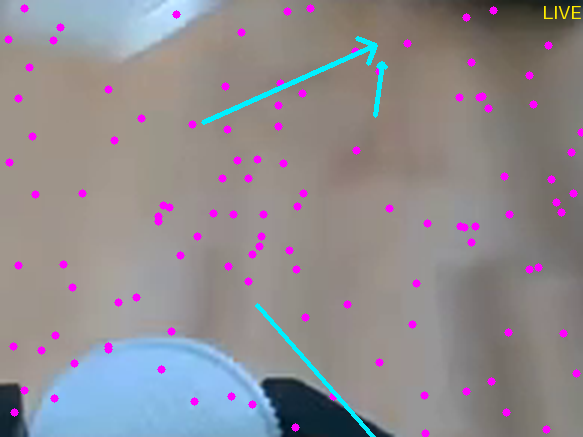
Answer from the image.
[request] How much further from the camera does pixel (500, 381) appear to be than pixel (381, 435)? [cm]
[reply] 27.3 centimetres
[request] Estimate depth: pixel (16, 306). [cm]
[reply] 33.6 centimetres
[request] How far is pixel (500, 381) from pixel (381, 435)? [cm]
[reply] 28.3 centimetres
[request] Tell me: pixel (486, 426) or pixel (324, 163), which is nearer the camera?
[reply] pixel (486, 426)
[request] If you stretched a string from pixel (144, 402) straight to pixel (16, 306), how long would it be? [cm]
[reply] 25.3 centimetres
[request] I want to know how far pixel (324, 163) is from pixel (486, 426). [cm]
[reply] 13.8 centimetres
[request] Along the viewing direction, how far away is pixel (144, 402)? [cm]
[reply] 9.7 centimetres
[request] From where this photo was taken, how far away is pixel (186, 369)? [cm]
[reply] 9.9 centimetres
